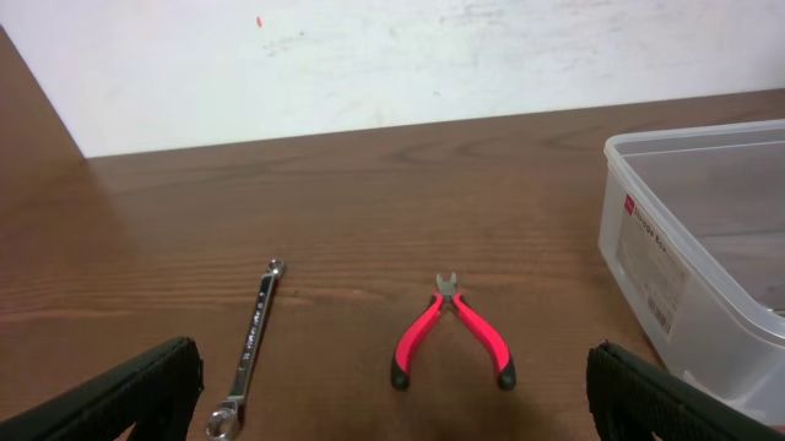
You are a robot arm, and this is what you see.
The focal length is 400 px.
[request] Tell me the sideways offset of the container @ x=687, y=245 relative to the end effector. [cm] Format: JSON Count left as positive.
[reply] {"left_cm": -15.4}
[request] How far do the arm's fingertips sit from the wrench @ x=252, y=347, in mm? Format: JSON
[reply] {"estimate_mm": 239}
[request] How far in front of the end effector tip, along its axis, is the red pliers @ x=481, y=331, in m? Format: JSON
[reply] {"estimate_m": 0.145}
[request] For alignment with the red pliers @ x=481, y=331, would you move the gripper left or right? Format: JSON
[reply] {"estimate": "right"}
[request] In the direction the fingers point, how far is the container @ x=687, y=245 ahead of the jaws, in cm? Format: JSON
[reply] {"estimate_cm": 11.0}
